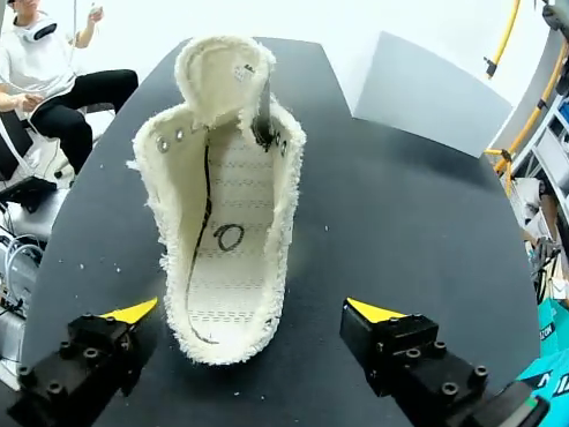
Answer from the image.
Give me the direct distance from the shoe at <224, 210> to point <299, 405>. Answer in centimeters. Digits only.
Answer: 16.7
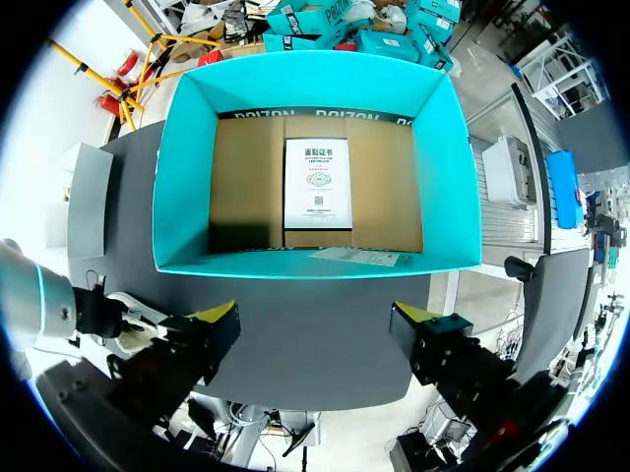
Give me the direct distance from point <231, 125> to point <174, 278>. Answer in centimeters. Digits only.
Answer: 32.8
